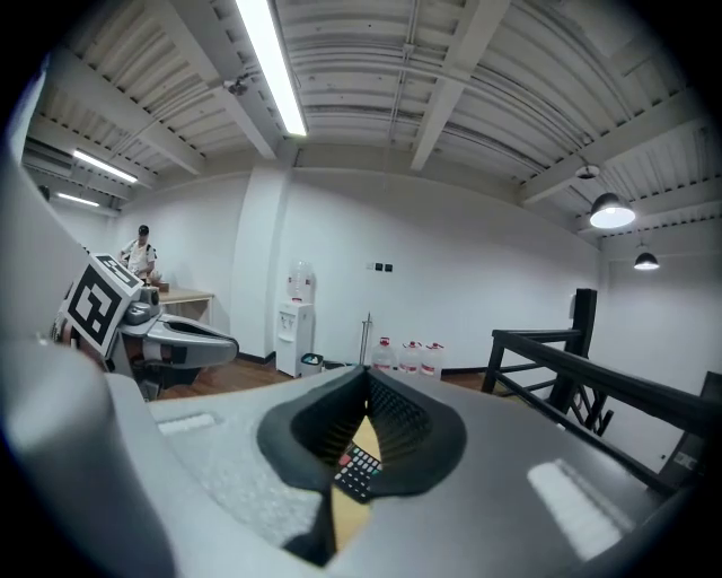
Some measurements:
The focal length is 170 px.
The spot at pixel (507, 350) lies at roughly 2.02 m from the camera.
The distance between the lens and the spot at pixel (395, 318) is 2.00 m.
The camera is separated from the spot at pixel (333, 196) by 1.96 m.
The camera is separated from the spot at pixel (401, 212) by 1.98 m.
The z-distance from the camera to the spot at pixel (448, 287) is 2.01 m.
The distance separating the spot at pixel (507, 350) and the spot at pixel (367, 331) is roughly 2.15 m.
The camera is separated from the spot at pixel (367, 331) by 1.99 m.
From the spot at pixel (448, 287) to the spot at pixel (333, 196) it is 1.83 m.
